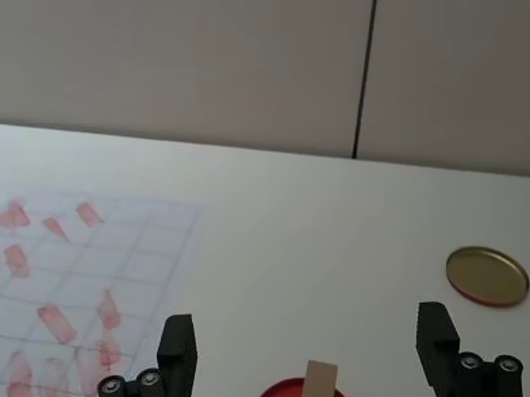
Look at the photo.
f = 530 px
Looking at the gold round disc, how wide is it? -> It measures about 0.066 m.
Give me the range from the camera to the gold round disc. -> Maybe 0.436 m.
